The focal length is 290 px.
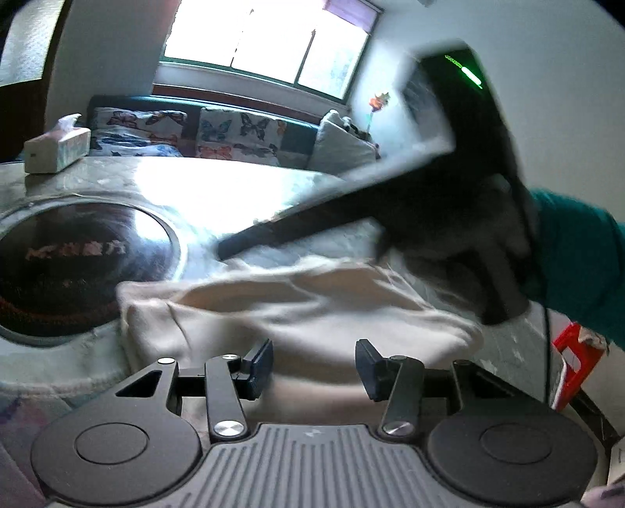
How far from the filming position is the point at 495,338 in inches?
12.22

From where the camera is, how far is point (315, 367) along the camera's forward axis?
16.5 centimetres

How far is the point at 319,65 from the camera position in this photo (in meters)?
2.50

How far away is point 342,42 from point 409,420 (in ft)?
11.48

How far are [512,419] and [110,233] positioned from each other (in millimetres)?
340

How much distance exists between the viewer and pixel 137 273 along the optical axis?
0.719 feet

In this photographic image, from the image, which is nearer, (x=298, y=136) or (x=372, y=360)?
(x=372, y=360)

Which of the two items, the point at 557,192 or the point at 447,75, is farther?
the point at 557,192

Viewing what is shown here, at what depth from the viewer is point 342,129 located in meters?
2.14

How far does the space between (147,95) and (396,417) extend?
7.015 ft

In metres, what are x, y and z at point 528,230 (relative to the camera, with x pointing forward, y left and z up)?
(0.140, -0.131, 0.027)

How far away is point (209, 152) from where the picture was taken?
5.365 feet

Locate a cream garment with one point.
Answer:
(296, 312)

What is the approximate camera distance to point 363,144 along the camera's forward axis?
2.27 metres

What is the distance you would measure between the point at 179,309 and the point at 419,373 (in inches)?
5.68

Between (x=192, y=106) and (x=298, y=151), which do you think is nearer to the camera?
(x=192, y=106)

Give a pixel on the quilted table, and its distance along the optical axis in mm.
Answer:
(234, 183), 472 mm

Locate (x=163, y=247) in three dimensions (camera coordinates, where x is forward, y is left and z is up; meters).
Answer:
(0.263, 0.152, 0.027)

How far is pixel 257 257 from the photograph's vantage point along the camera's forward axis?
0.959 ft
